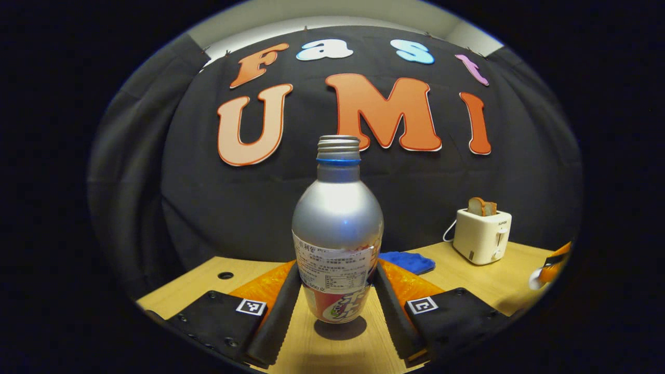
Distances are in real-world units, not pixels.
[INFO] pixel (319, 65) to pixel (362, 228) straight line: 63 centimeters
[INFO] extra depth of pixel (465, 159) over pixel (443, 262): 7 centimeters
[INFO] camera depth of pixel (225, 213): 45 centimeters
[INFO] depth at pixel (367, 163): 43 centimeters
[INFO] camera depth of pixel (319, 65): 43 centimeters
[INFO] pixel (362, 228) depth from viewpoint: 9 centimeters
